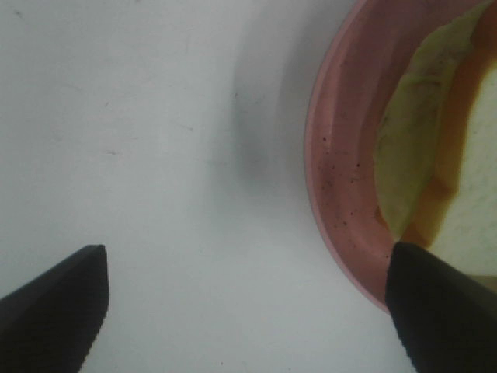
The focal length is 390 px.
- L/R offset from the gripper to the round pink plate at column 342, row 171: 5.3 centimeters right
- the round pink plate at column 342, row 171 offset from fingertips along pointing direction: 9.5 centimeters
